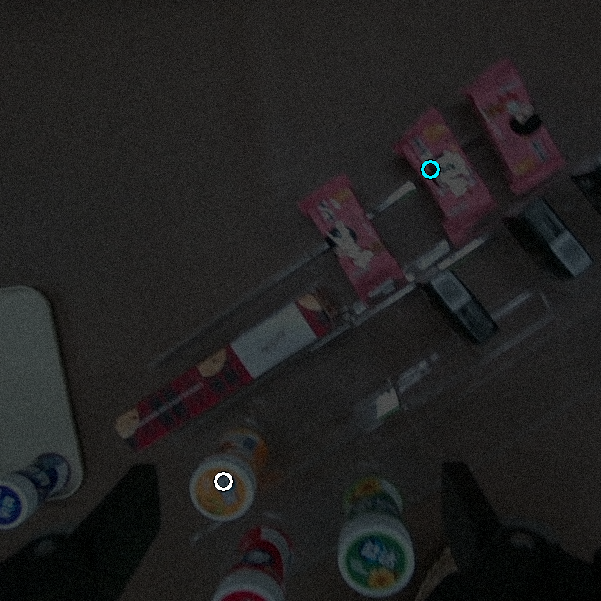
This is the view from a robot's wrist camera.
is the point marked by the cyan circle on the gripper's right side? yes
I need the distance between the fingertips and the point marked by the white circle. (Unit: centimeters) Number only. 27.9
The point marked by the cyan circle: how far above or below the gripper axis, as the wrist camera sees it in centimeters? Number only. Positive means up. 14.0
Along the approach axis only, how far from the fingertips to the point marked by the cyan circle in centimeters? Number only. 33.9
